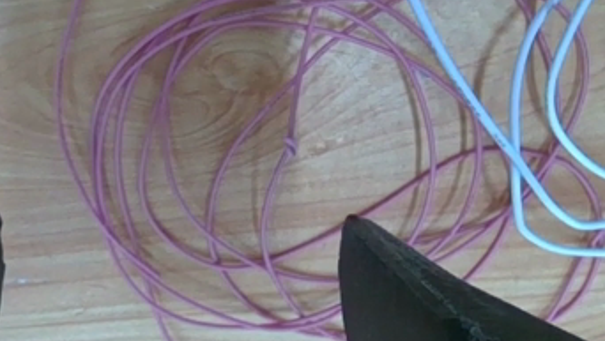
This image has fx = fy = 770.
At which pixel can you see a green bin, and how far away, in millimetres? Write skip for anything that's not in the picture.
skip
